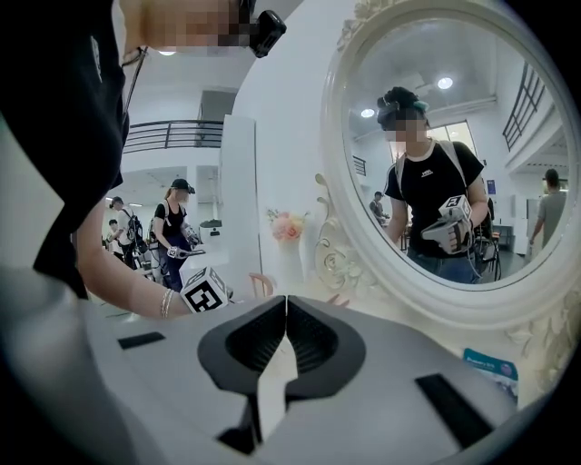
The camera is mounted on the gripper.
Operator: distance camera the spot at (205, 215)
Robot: Maybe 279.7 centimeters.
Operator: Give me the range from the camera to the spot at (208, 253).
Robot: Approximately 111.1 centimeters.
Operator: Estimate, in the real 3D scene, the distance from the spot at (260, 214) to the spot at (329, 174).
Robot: approx 74.9 centimeters
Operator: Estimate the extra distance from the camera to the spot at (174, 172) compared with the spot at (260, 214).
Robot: 154.4 centimeters behind.
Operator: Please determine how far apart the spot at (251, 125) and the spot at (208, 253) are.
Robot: Around 115.6 centimeters, point to point.
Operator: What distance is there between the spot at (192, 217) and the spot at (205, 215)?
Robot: They're about 28.5 centimeters apart.
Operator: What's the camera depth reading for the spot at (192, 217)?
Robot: Roughly 262.5 centimeters.
